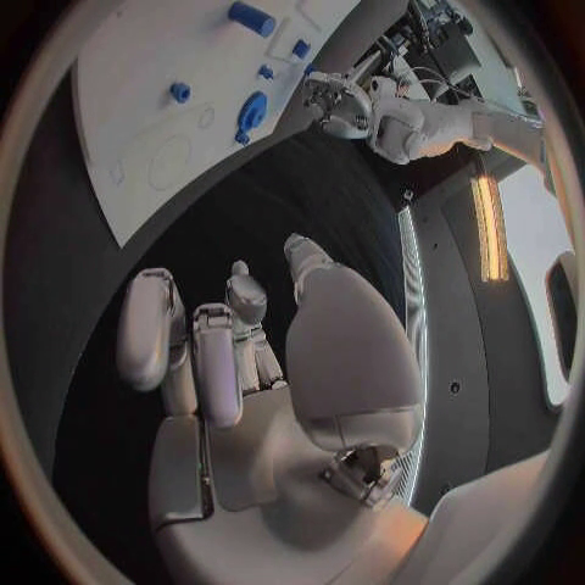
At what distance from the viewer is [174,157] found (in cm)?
14.7

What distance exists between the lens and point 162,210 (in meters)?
0.209

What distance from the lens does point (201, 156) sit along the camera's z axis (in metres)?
0.195

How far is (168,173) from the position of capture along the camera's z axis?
15.6 centimetres

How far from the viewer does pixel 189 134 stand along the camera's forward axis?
0.142 metres

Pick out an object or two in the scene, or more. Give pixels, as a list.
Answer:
- board (135,99)

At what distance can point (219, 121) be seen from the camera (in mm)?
171

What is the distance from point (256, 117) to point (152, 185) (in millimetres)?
180

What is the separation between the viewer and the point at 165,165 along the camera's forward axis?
0.460 feet

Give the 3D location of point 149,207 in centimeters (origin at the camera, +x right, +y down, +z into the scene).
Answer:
(-18.0, -8.8, 15.8)

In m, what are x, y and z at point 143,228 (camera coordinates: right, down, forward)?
(-0.214, -0.076, 0.181)

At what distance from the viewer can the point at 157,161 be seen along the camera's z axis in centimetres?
12.6

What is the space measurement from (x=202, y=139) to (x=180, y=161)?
3.9cm
